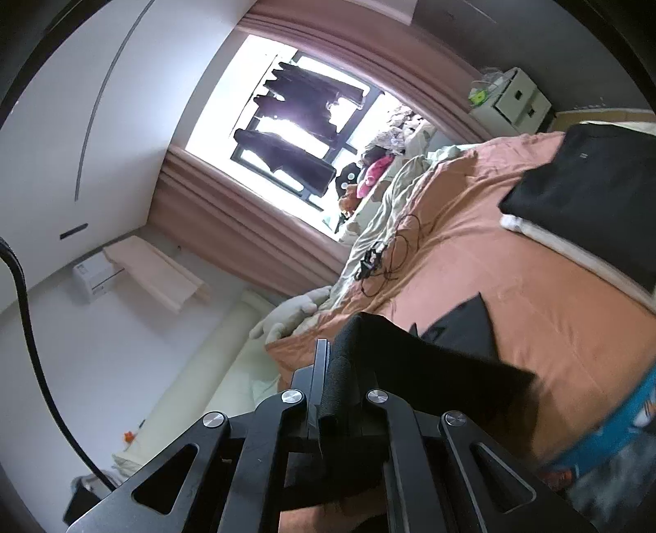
### What depth would a depth sensor at the camera report for the spot at pixel (x=297, y=110)? A rough figure will do. Use a full sentence.
The spot at pixel (x=297, y=110) is at a depth of 179 centimetres.

### The spot at pixel (x=389, y=74) — depth? A rough figure will do. Use a full sentence.
The spot at pixel (x=389, y=74) is at a depth of 122 centimetres.

### how far away is the spot at pixel (x=193, y=336) from the camera in this shot
A rough figure will do. Use a full sentence.
The spot at pixel (x=193, y=336) sits 164 centimetres from the camera.

### Distance of the spot at pixel (x=317, y=255) from the lens? A rough figure will do. Use a full sentence.
Relative to the camera, the spot at pixel (x=317, y=255) sits at a depth of 194 centimetres.

### Distance from the spot at pixel (x=317, y=255) to the spot at pixel (x=297, y=110)? A rough figure will do. Use a full sentence.
The 3D distance between the spot at pixel (x=297, y=110) and the spot at pixel (x=317, y=255) comes to 128 centimetres.

### From where this photo was taken, how far away is the spot at pixel (x=287, y=132)? A rough figure will do. Use a full sentence.
The z-distance from the camera to the spot at pixel (x=287, y=132) is 220 centimetres.

### If I'm looking through this camera, how far away is the spot at pixel (x=209, y=97)? A rough figure will do. Use a full sentence.
The range from the camera to the spot at pixel (x=209, y=97) is 148 centimetres.

